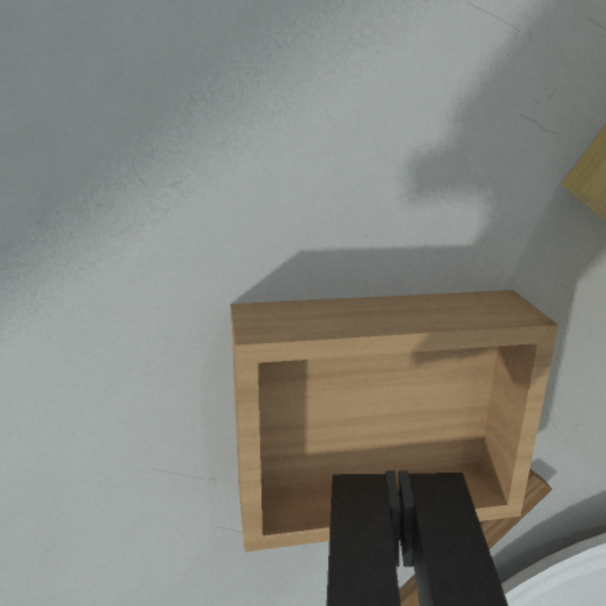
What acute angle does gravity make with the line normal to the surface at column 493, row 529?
0°
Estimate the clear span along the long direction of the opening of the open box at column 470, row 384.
2.8 inches
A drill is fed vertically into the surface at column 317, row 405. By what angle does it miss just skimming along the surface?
90°
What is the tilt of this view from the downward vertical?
24°
